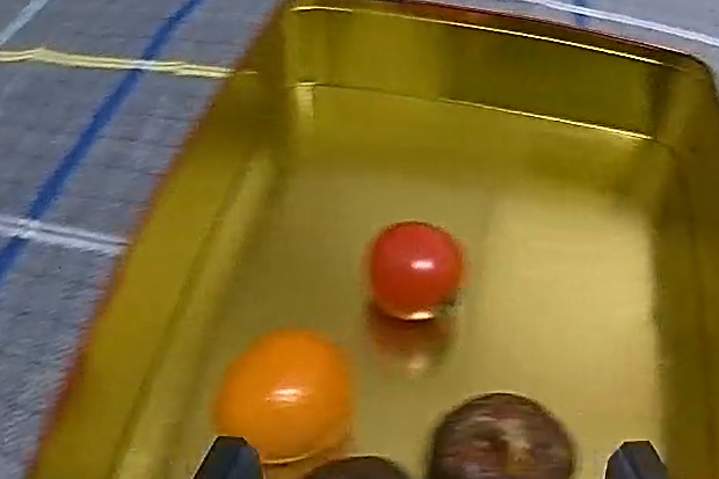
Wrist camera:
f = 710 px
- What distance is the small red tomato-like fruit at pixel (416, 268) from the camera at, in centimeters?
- around 21.4 cm
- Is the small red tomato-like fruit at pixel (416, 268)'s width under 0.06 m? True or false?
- true
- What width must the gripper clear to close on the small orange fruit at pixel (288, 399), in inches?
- around 1.4 in
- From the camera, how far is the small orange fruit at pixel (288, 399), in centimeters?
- around 17.9 cm
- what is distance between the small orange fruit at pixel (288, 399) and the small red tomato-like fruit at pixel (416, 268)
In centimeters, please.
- around 5.9 cm
